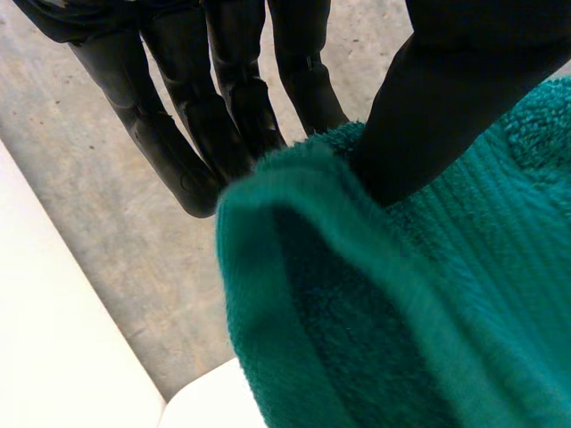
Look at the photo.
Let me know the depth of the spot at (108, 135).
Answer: around 58.0cm
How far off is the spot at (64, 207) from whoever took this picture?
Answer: around 58.2cm
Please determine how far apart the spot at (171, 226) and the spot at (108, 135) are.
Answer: around 18.5cm
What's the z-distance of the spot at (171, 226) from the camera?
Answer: around 61.9cm
